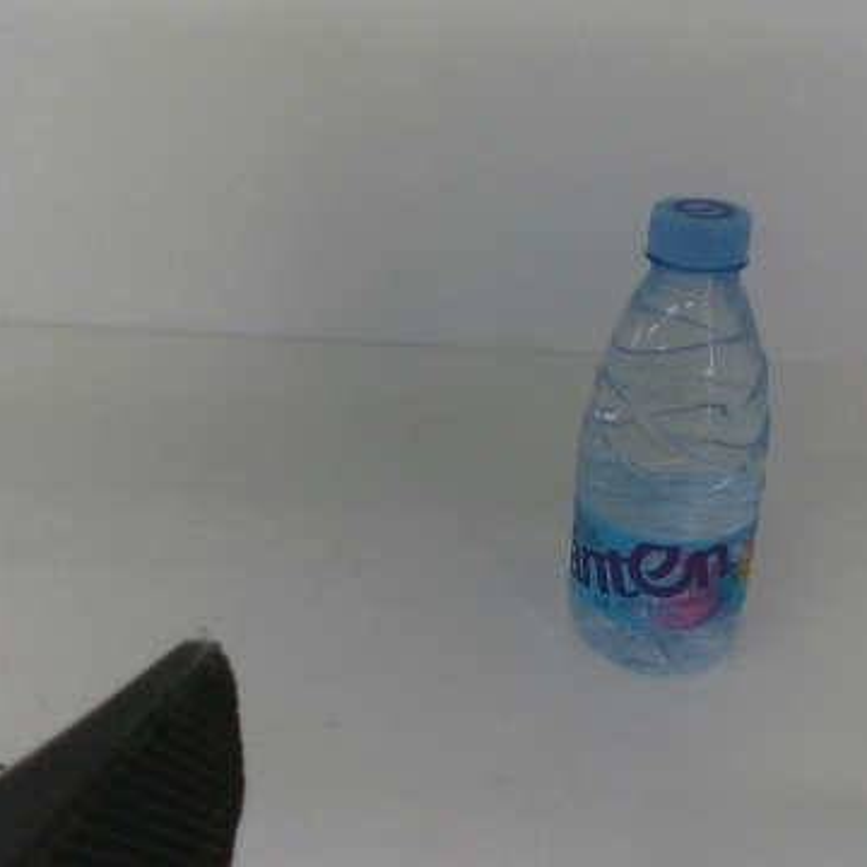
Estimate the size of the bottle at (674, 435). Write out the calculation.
Real span ≈ 16.7 cm
Edges: (647, 671), (702, 200)
Span in pixels = √((702 - 647)² + (671 - 200)²) = 474 px
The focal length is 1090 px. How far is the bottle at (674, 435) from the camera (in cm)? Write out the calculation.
Distance from the camera = focal length × real span / span in pixels = 1090 × 16.7 / 474 = 38.4 cm
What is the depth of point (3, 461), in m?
0.508
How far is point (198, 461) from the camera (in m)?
0.520
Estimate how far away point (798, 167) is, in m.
0.593
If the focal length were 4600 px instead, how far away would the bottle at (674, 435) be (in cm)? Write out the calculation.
Distance from the camera = focal length × real span / span in pixels = 4600 × 16.7 / 474 = 162.1 cm
